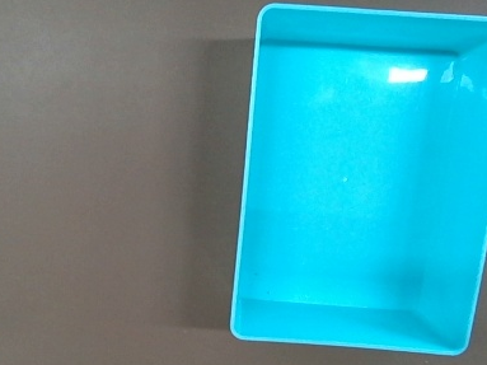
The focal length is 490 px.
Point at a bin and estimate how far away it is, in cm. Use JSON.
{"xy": [375, 177], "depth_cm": 56.2}
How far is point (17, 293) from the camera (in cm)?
60.9
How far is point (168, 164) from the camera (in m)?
0.570
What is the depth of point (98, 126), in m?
0.564
